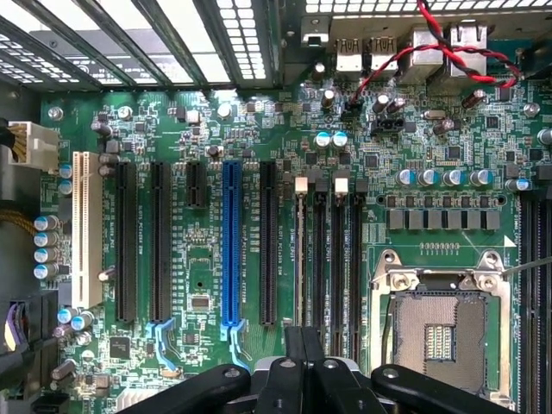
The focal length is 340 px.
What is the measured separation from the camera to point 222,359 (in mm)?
194

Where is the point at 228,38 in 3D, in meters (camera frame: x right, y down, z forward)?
(-0.019, -0.071, 0.138)

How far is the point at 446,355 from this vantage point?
7.38 inches

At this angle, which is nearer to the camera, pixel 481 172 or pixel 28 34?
pixel 28 34

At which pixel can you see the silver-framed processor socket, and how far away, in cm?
(442, 323), 18.7 cm

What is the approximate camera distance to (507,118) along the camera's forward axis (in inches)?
7.38

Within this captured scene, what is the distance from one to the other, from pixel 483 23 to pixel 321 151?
0.317 ft

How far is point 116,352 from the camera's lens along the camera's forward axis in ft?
0.645

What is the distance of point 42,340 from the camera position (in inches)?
7.20

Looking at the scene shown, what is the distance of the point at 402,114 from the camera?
0.190 meters

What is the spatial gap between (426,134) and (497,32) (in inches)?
2.25

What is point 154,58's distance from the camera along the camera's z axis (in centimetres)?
15.9

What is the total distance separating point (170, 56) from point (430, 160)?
0.482ft

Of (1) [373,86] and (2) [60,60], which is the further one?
(1) [373,86]

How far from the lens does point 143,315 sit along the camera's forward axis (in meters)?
0.197

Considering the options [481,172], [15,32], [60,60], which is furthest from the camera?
[481,172]

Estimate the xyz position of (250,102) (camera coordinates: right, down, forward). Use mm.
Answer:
(-14, -62, 195)

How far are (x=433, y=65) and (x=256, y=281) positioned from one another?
0.145 meters
